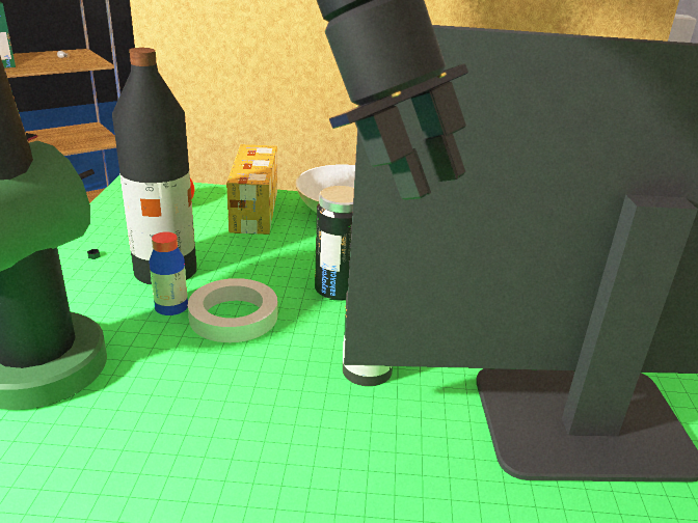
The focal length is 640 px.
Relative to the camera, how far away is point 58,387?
69.1cm

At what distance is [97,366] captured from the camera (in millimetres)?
731

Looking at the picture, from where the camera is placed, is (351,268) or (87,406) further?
(87,406)

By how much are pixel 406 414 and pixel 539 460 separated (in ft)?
0.487

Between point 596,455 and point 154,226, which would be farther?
point 154,226

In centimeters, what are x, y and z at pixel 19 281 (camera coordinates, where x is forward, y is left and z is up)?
(64.8, 32.4, -2.0)

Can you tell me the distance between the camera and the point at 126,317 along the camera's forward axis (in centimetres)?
84.3

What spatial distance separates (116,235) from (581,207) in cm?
73.8

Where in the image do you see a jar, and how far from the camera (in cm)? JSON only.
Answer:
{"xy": [333, 242], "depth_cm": 84.8}

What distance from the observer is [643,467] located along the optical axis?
0.640 metres

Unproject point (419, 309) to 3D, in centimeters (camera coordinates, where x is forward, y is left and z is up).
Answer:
(62.4, -6.9, -4.7)

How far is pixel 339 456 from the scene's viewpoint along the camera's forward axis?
65.2cm

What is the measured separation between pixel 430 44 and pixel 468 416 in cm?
48.1

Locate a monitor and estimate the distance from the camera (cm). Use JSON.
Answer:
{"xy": [610, 240], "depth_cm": 58.8}

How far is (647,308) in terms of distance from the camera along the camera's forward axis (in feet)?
1.951

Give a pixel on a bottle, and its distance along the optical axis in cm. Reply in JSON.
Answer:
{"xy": [153, 164], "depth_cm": 82.3}

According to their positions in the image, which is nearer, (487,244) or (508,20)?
(487,244)

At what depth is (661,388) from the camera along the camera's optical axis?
0.764m

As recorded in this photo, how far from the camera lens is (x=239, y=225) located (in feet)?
3.447

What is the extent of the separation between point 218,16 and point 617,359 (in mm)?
987
